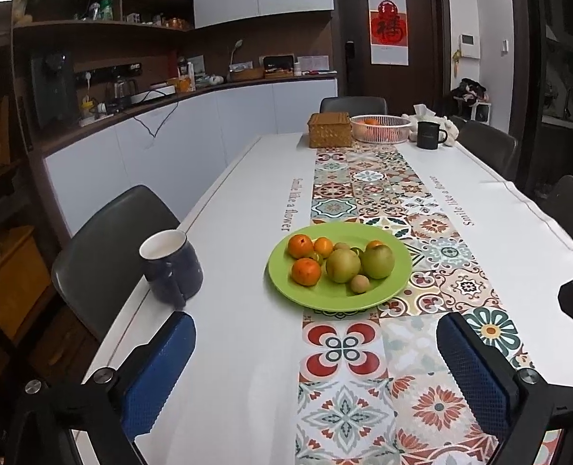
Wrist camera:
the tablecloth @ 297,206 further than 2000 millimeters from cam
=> No.
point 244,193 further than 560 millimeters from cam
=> Yes.
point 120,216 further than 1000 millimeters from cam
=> No.
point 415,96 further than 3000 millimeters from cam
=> No.
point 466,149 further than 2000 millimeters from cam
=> No.
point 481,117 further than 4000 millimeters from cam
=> No.
